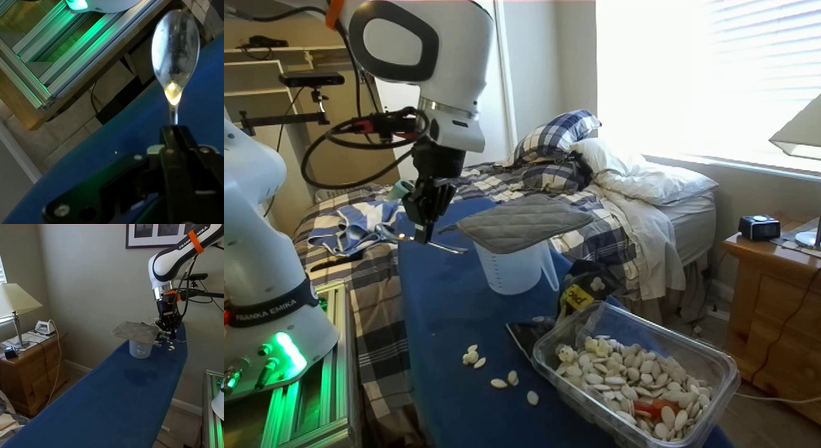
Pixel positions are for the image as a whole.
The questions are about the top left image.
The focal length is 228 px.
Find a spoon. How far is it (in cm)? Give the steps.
Location: (175, 49)
Endpoints: (153, 67), (195, 67)
Apparent size = 195 - 153 = 42 px
Physical size ≈ 3.0 cm
Distance = focal length · physical size / apparent size = 228 · 3.0 / 42 = 16.3 cm
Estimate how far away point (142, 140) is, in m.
0.310
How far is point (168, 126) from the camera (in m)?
0.166
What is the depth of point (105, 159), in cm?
31.3
